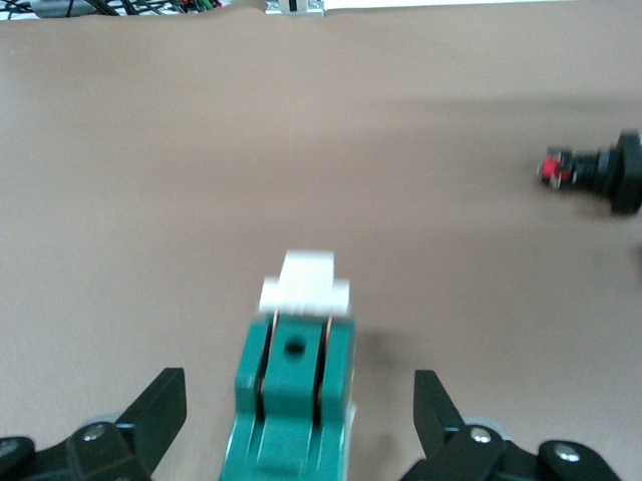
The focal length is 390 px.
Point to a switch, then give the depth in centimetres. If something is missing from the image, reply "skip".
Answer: (x=295, y=396), 14.0 centimeters
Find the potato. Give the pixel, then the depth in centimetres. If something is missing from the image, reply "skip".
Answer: skip
